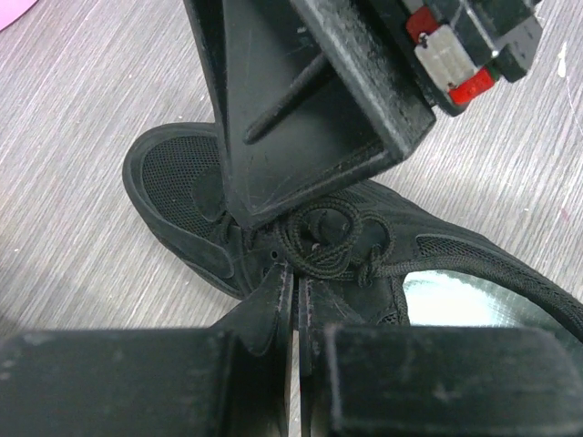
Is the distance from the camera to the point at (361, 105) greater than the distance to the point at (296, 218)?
no
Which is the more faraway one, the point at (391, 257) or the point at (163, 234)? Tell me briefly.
The point at (163, 234) is further away.
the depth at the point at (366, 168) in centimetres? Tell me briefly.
Somewhere near 8.4 centimetres.
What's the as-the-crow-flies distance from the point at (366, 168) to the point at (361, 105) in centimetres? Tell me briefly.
Roughly 1.6 centimetres.
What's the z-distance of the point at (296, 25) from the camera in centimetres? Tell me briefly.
It's roughly 8.8 centimetres from the lens.
